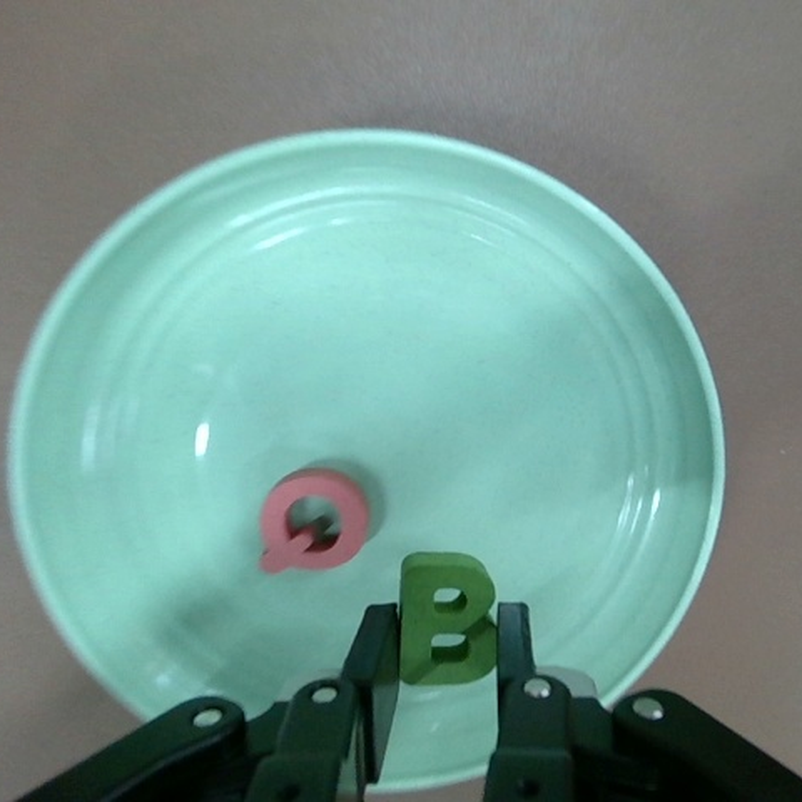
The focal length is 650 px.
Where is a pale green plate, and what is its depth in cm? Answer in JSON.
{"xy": [396, 308], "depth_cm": 19.1}
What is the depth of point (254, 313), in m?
0.187
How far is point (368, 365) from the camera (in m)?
0.195
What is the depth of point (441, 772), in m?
0.210
